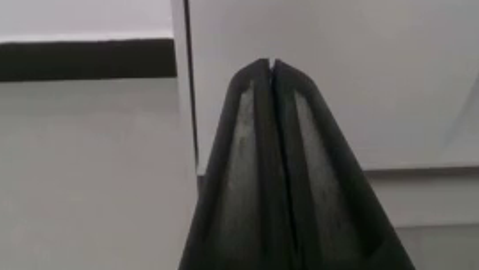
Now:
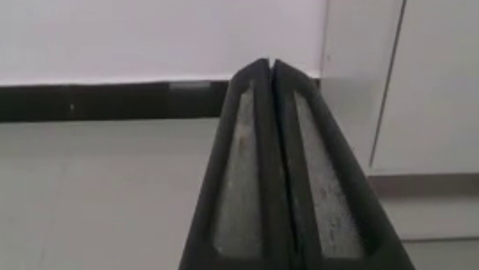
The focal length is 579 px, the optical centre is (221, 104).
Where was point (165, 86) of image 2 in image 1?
[16, 47]
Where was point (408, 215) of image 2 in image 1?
hidden
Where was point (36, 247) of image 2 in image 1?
out of view
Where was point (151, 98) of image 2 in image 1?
out of view
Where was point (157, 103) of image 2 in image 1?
[3, 68]
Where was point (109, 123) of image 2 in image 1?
out of view
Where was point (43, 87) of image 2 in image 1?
out of view
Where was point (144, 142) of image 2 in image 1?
out of view
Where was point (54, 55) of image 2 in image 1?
out of view
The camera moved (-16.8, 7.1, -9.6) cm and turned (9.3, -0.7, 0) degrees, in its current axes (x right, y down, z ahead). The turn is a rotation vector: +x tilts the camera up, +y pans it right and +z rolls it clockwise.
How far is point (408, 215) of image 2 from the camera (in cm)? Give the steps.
Match in image 1: hidden, so can't triangulate
Depth by eye ~ 69.4 cm
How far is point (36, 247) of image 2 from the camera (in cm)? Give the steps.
Match in image 1: out of view, so can't triangulate
Depth by eye ~ 66.8 cm
